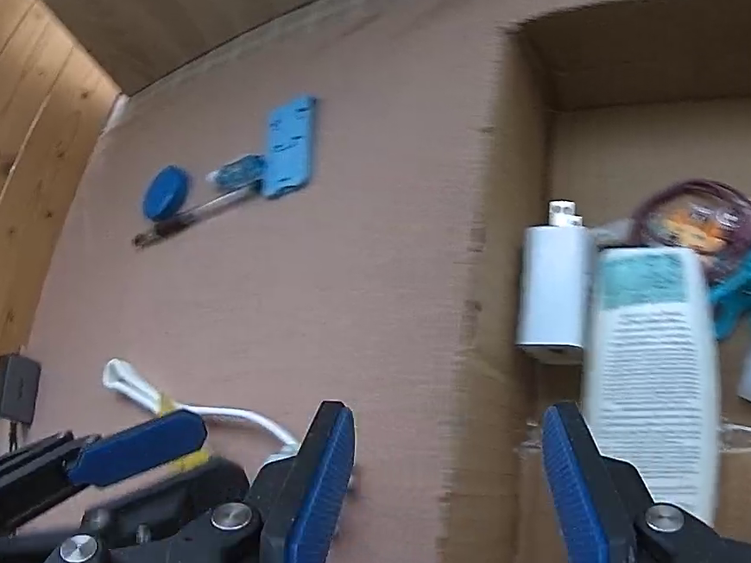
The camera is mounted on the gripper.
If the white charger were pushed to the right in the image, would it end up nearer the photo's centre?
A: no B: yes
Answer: A
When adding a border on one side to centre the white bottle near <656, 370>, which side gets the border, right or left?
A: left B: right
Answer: B
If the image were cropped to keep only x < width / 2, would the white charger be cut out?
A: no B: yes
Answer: B
